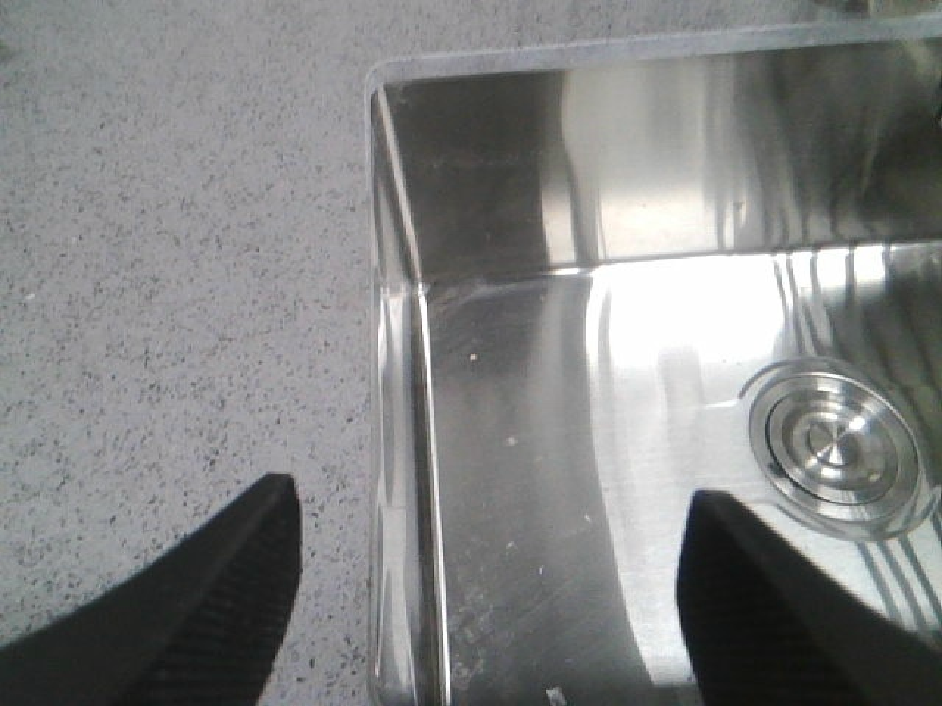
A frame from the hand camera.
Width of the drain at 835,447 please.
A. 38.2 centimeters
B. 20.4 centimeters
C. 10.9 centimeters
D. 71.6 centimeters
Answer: C. 10.9 centimeters
